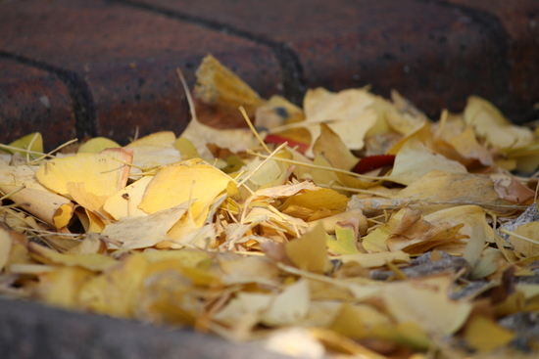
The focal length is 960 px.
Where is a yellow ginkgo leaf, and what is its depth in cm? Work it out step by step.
Pixel: (88, 172)
Edge pixels: (37, 177), (128, 167)
Size in pixels = sqrt((128 - 37)^2 + (177 - 167)^2) = 92 px
Actual size: about 5.1 cm
Distance = focal length * actual size / size in pixels = 960 * 5.1 / 92 = 53.2 cm
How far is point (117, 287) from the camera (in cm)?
42.6
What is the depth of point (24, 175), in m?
0.537
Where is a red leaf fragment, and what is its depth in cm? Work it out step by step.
Pixel: (373, 162)
Edge pixels: (352, 169), (394, 157)
Size in pixels = sqrt((394 - 352)^2 + (169 - 157)^2) = 44 px
Actual size: about 2.8 cm
Distance = focal length * actual size / size in pixels = 960 * 2.8 / 44 = 61.1 cm
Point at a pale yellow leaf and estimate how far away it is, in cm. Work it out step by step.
Pixel: (426, 304)
Edge pixels: (382, 291), (466, 316)
Size in pixels = sqrt((466 - 382)^2 + (316 - 291)^2) = 88 px
Actual size: about 3.8 cm
Distance = focal length * actual size / size in pixels = 960 * 3.8 / 88 = 41.5 cm
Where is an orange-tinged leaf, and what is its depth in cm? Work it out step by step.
Pixel: (451, 191)
Edge pixels: (394, 197), (495, 191)
Size in pixels = sqrt((495 - 394)^2 + (197 - 191)^2) = 101 px
Actual size: about 5.9 cm
Distance = focal length * actual size / size in pixels = 960 * 5.9 / 101 = 56.1 cm
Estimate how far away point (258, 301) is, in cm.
42.0
